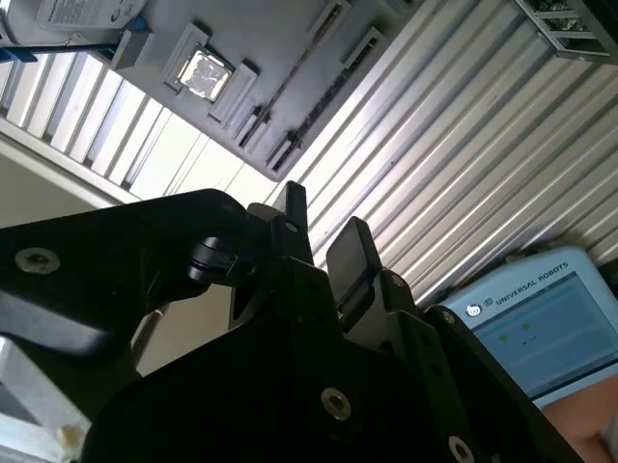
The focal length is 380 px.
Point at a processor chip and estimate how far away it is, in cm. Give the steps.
Pixel: (205, 74)
Edges: (193, 93), (215, 58)
Apparent span = sqrt((215 - 193)^2 + (93 - 58)^2) = 41 px
Physical span ≈ 3.5 cm
Depth = focal length * physical span / apparent span = 380 * 3.5 / 41 = 32.4 cm
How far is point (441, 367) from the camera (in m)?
0.08
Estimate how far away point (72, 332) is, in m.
0.06
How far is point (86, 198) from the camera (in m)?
0.39
